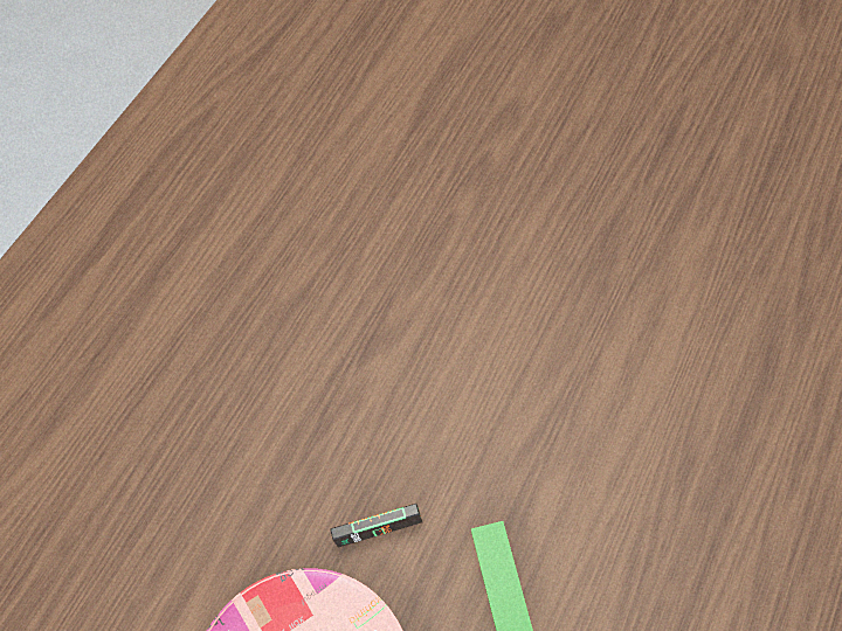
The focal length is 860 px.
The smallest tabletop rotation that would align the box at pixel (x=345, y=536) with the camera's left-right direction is 15 degrees.
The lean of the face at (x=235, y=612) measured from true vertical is 66 degrees.
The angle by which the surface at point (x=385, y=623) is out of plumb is 67 degrees.
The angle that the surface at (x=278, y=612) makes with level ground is 1 degree.
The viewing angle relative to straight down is 29 degrees.
